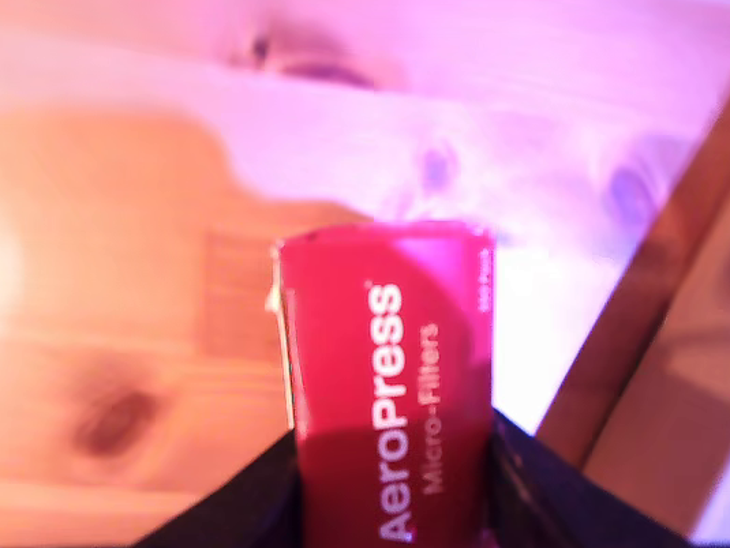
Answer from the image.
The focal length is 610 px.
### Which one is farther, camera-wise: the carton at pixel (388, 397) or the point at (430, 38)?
Probably the point at (430, 38).

